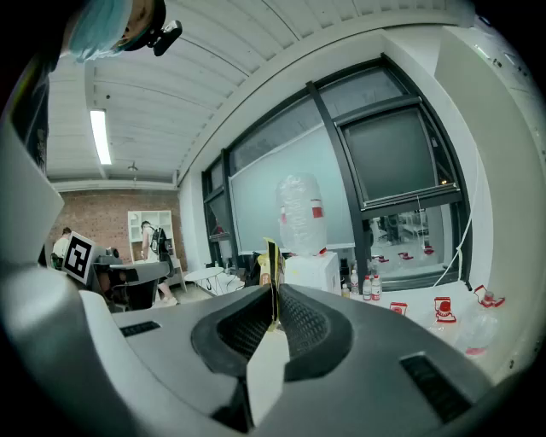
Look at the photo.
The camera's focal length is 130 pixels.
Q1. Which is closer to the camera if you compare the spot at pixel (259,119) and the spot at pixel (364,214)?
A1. The spot at pixel (364,214).

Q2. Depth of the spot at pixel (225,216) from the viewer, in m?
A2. 2.26 meters.

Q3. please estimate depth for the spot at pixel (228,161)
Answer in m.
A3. 2.19 meters.

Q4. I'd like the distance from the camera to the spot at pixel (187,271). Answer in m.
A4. 2.92 meters.

